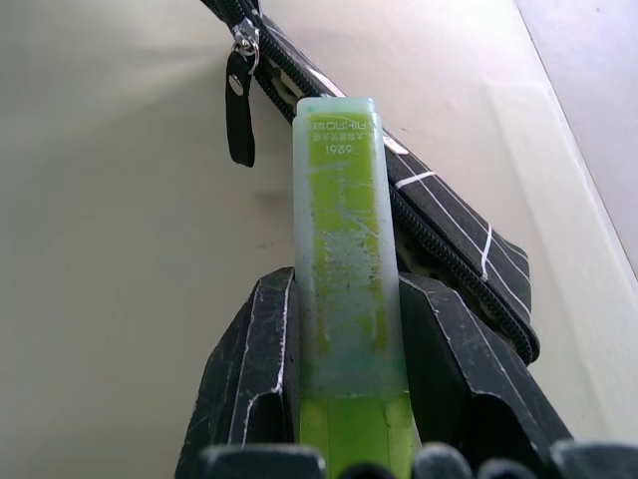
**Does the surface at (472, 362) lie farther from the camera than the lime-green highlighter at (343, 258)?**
Nope.

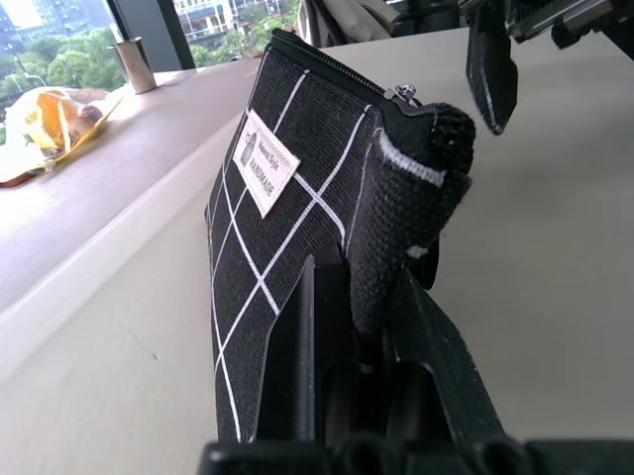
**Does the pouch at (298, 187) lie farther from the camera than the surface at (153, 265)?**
Nope.

